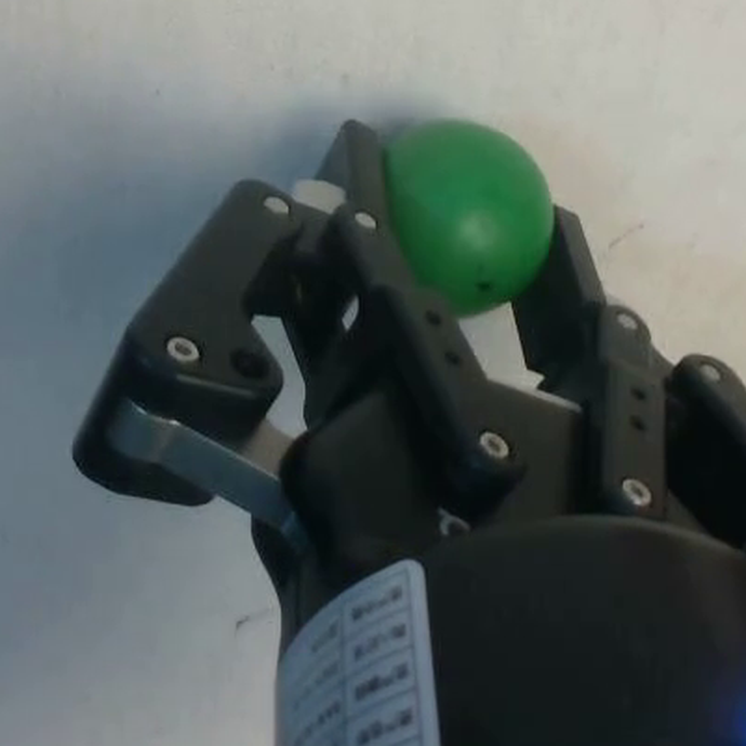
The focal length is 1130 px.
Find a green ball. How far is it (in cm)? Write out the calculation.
Position in the image: (469, 196)
Endpoints: (434, 123), (509, 297)
Span in the image = sqrt((509 - 434)^2 + (297 - 123)^2) = 189 px
Actual span ≈ 4.1 cm
Depth = focal length * actual span / span in the image = 1130 * 4.1 / 189 = 24.5 cm
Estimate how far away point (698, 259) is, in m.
0.29
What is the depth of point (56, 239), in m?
0.28
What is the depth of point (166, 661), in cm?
38.6
